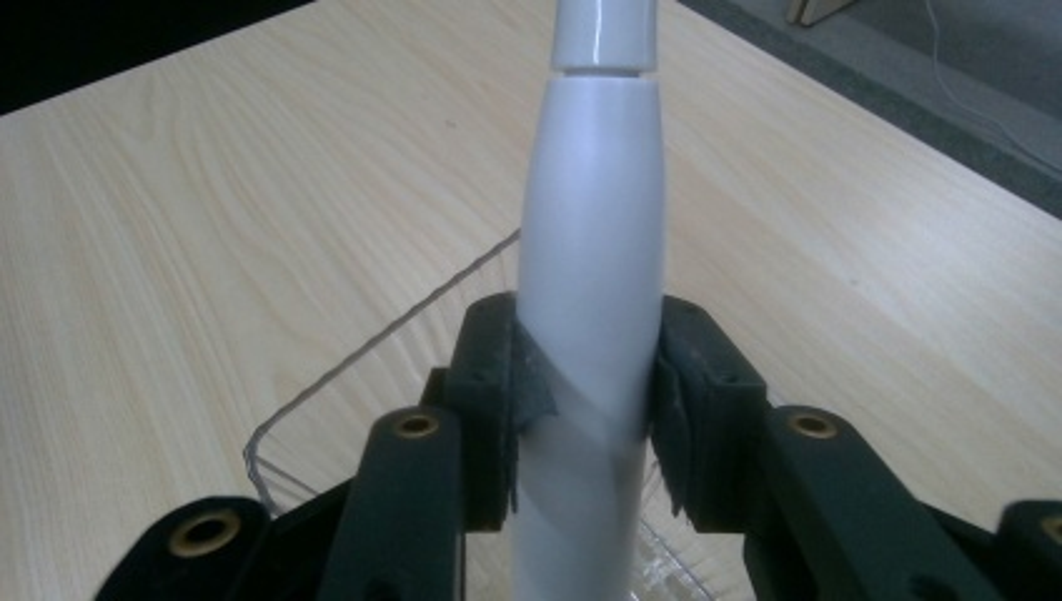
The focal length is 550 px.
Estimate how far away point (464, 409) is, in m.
0.073
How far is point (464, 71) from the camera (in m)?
0.356
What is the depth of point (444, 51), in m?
0.370
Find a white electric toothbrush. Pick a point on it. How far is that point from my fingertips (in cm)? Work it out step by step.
Where the fingertips would meet: pixel (573, 332), depth ≈ 11.2 cm
White electric toothbrush: pixel (592, 236), depth ≈ 8.2 cm
Forward = object depth − fingertip depth = 8.2 − 11.2 = -3.0 cm
Right of the fingertips ≈ 0.1 cm
Down from the fingertips ≈ -1.6 cm
Total distance = √(forward² + right² + down²) = √((-3.0)² + 0.1² + (-1.6)²) = 3.4 cm
